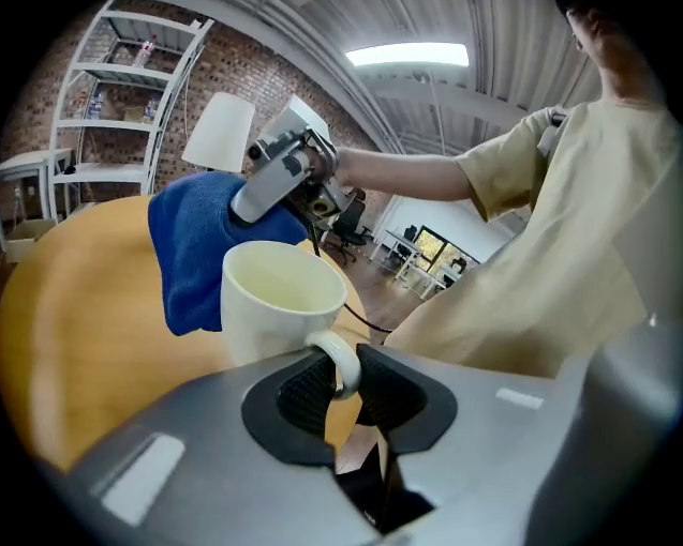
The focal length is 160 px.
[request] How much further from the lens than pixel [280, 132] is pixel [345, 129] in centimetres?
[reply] ~220.9 cm.
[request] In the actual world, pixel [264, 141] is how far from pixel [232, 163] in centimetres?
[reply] ~24.5 cm.
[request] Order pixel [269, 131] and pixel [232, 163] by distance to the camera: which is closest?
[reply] Pixel [269, 131].
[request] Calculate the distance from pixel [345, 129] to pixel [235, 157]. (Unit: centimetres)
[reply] ~314.7 cm.
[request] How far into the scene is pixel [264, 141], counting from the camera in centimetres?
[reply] ~15.0 cm.
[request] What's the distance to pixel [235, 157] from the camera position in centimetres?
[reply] ~29.6 cm.
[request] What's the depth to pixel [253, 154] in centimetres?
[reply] ~15.5 cm.
